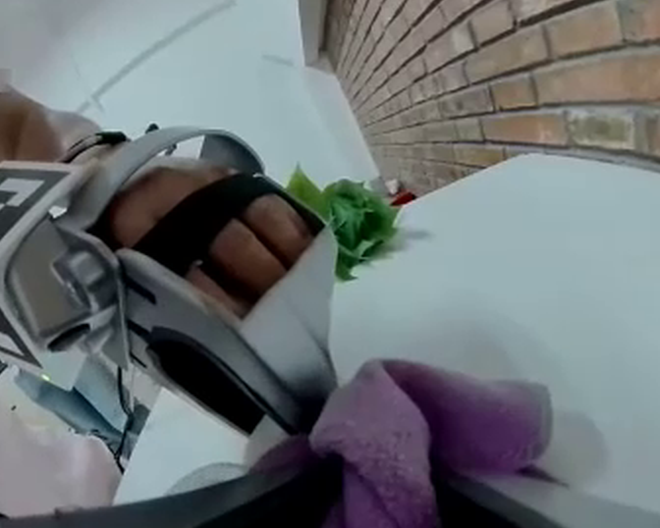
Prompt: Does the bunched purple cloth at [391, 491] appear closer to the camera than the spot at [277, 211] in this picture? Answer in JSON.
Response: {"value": true}

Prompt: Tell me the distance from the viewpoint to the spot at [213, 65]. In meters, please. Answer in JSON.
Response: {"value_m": 1.987}

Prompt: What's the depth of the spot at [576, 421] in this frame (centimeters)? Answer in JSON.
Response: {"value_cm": 8.6}

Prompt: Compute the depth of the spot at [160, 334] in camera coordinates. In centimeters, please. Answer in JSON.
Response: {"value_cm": 10.5}

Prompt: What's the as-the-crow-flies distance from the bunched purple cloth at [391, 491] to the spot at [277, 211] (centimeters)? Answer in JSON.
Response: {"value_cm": 11.0}

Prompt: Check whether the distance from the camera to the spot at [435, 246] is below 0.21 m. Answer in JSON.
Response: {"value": false}

